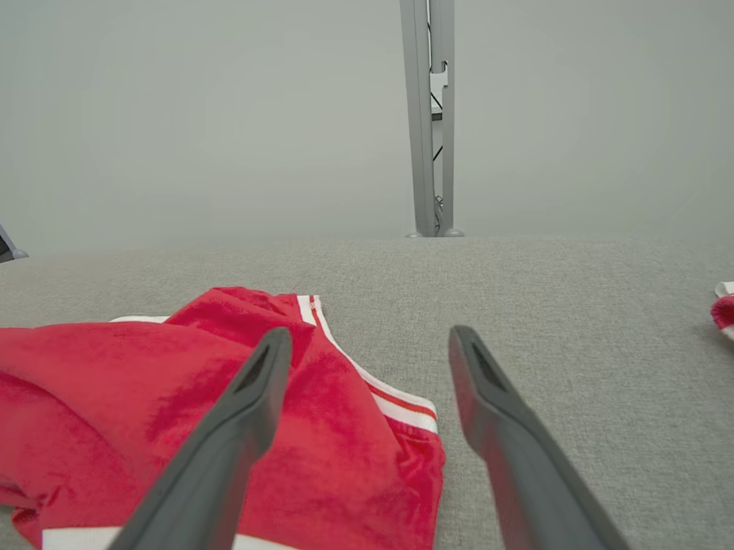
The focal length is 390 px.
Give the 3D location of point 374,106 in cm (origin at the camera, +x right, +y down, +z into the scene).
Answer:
(1.2, -25.8, 62.4)

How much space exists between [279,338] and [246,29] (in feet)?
2.136

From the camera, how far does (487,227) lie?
0.688 metres

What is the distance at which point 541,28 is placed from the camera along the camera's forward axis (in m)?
0.535

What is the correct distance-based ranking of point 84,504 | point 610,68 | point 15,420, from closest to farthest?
point 84,504
point 15,420
point 610,68

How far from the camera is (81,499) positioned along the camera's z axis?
6.13 inches

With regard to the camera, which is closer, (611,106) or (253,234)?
(611,106)

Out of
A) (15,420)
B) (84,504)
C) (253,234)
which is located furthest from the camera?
(253,234)

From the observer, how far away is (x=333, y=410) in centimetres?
18.3

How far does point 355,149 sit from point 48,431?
578 mm

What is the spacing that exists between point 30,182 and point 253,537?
39.40 inches

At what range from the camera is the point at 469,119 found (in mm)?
611

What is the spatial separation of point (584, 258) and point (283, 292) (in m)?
0.259

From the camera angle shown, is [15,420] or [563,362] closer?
[15,420]

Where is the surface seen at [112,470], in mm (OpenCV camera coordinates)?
(-113, 87, 166)

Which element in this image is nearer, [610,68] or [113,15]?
[610,68]

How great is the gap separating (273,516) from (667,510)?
0.529ft

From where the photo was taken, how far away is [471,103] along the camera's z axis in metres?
0.600

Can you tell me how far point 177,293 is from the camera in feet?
1.165

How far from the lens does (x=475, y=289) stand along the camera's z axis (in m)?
0.304

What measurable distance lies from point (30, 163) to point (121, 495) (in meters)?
0.925

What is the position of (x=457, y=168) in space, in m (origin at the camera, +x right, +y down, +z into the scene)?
(0.147, -0.172, 0.653)

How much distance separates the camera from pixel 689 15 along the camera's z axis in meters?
0.493
